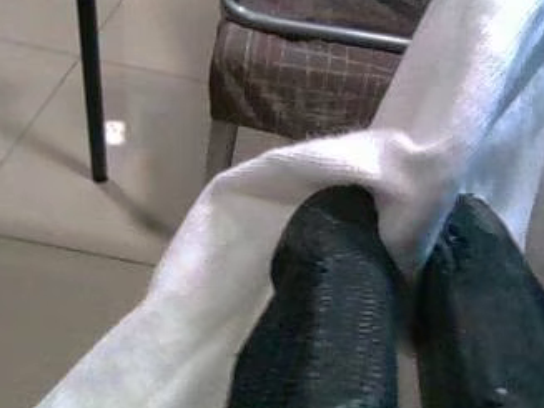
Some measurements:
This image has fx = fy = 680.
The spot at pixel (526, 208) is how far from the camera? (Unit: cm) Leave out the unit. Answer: 12.1
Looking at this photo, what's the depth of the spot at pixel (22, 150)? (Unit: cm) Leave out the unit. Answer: 130.2
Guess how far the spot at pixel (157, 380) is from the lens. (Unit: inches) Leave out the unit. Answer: 4.8
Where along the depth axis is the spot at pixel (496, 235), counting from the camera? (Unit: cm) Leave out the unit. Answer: 7.5
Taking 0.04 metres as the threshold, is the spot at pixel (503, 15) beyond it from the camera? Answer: yep
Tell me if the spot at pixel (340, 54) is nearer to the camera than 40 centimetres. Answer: nope
